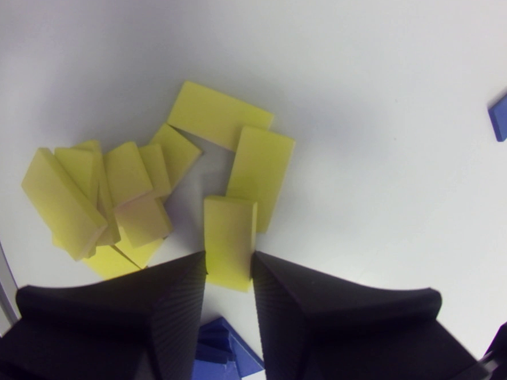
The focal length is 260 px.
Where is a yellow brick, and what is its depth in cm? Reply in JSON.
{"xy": [208, 114], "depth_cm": 10.7}
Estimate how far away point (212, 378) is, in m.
0.10
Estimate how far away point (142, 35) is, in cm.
11.0
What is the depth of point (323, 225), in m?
0.11
